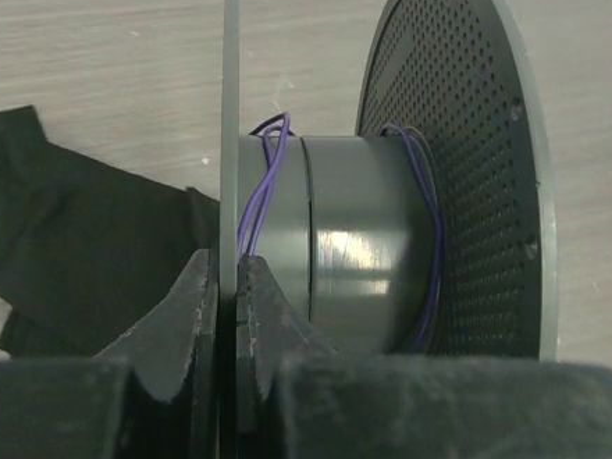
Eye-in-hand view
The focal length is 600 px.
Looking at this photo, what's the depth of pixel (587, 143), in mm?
Somewhere near 600 millimetres.

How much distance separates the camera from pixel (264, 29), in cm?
That's 57.0 centimetres.

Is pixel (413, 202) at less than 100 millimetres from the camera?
No

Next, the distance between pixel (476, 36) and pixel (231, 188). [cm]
Approximately 7.5 centimetres.

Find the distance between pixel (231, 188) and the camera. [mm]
125 millimetres from the camera.

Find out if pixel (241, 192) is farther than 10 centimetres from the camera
Yes

